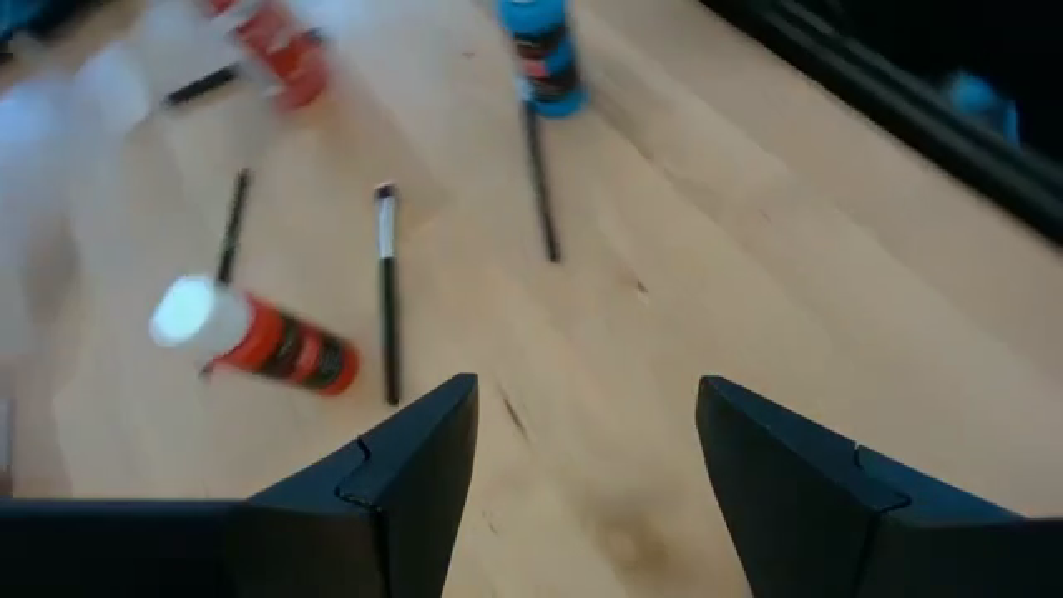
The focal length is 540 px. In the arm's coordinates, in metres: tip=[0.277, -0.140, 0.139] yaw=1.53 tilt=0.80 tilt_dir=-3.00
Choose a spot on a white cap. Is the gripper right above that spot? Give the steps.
White cap: at (201, 318)
Spot straight below the gripper: (622, 483)
Gap right in the picture ~ -0.149 m
Gap up in the picture ~ 0.053 m
Picture right, in the arm's axes = (cos(yaw), sin(yaw)) = (cos(1.53), sin(1.53)) = (0.041, 0.999)
Picture up, in the arm's axes = (-sin(yaw), cos(yaw)) = (-0.999, 0.041)
Move = gap right * picture right + gap up * picture up = -0.149 * (0.041, 0.999) + 0.053 * (-0.999, 0.041) = (-0.059, -0.147) m
Target = tip + move = (0.277, -0.140) + (-0.059, -0.147) = (0.218, -0.287) m
Length of the move = sqrt((-0.059)**2 + (-0.147)**2) = 0.158 m
Lined up (within 0.02 m)? 0.158 >= 0.02, so no
